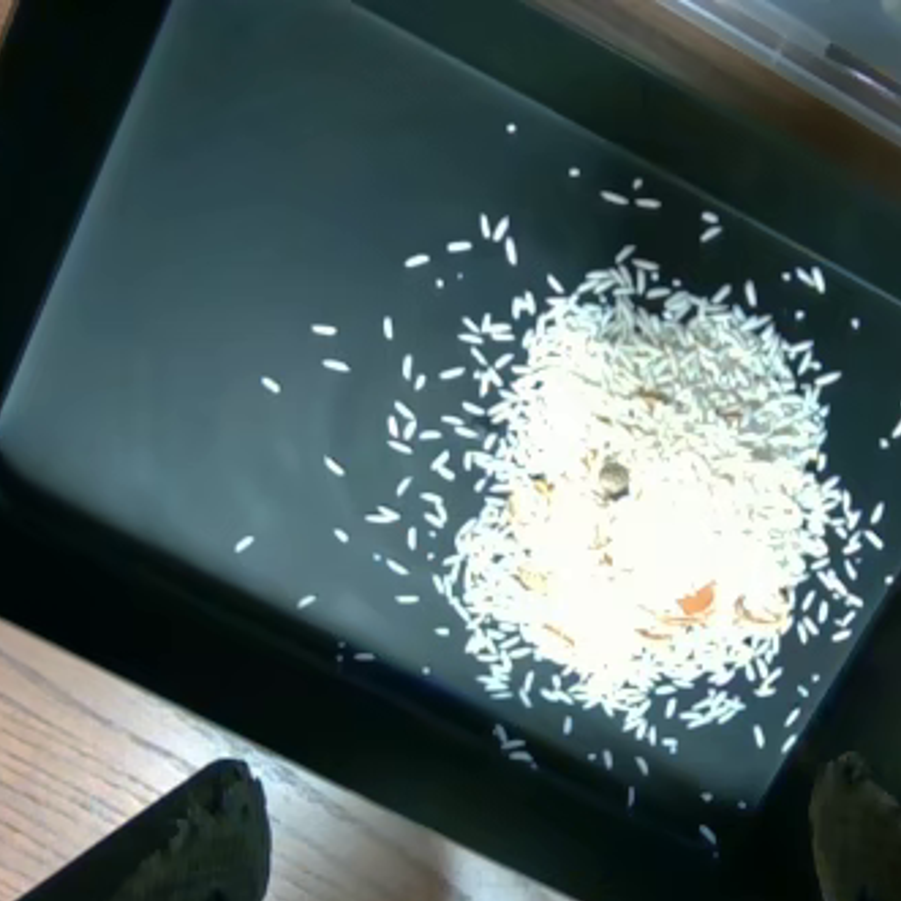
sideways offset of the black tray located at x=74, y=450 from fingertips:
5 inches left
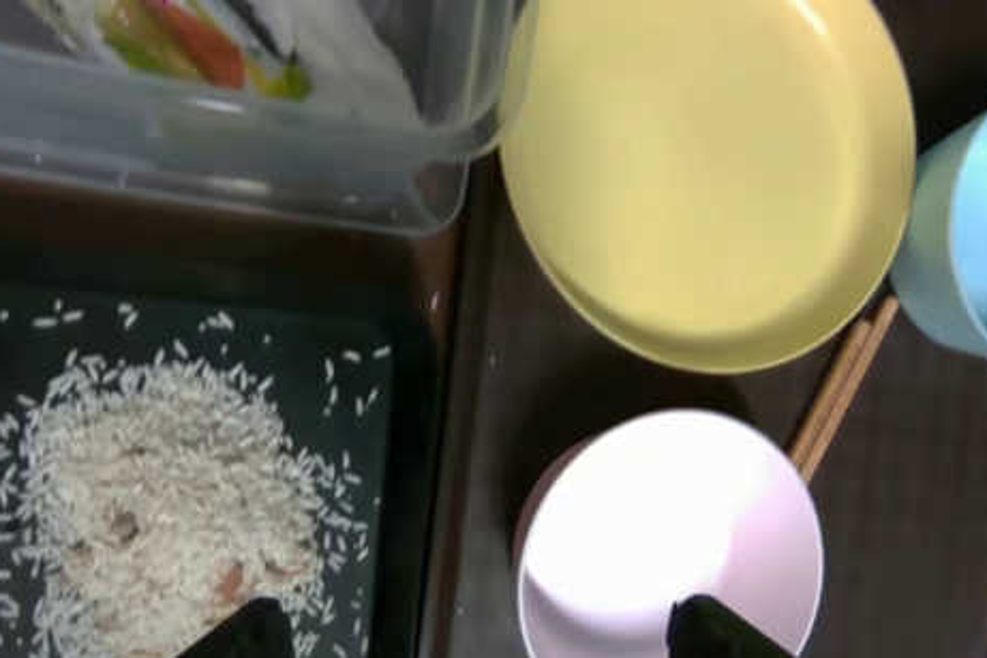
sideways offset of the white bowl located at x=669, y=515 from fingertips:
3 inches right
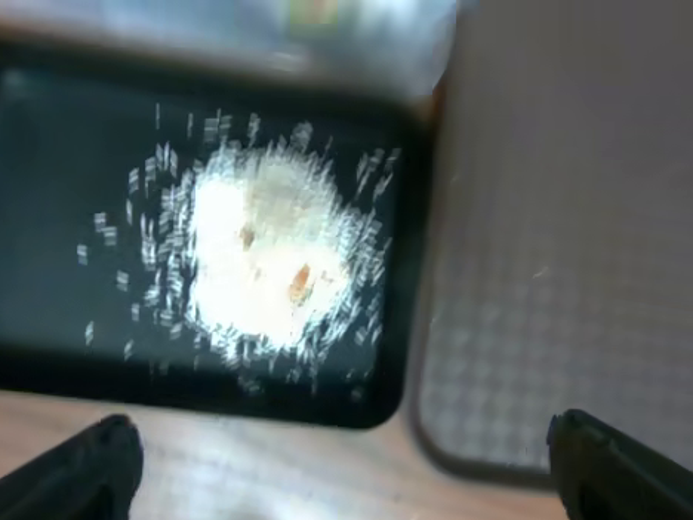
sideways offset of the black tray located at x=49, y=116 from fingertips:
7 inches left
